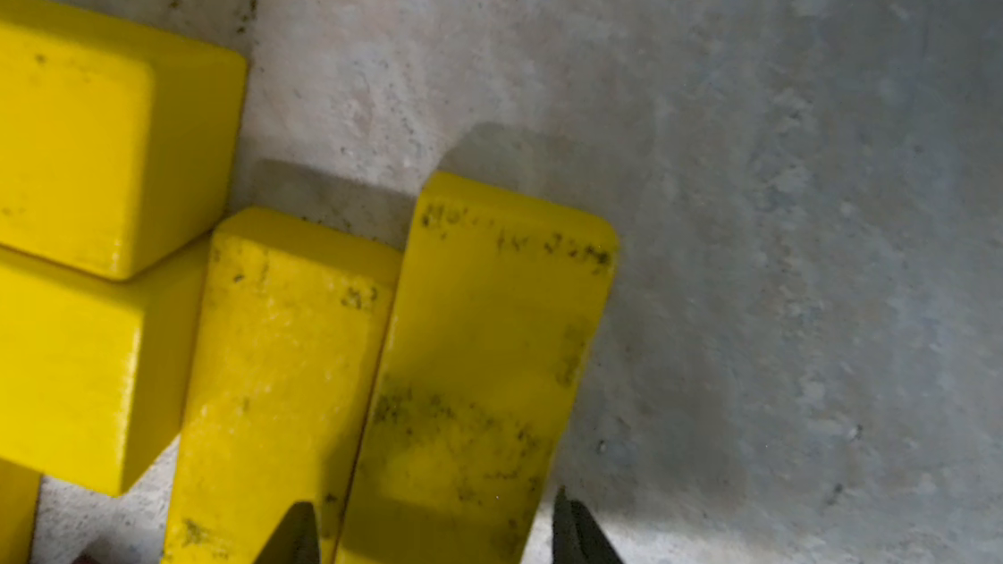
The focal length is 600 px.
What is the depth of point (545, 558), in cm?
11.8
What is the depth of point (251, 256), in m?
0.095
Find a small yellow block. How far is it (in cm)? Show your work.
Pixel: (64, 361)
Opposite edges: (65, 480), (74, 271)
Size in the image = √((74 − 65)² + (480 − 271)²) = 209 px
Actual size ≈ 3.1 cm
Distance = focal length × actual size ÷ size in the image = 600 × 3.1 ÷ 209 = 8.9 cm
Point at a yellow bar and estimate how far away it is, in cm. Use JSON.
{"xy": [35, 122], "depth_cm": 8.2}
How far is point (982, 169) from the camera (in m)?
0.094
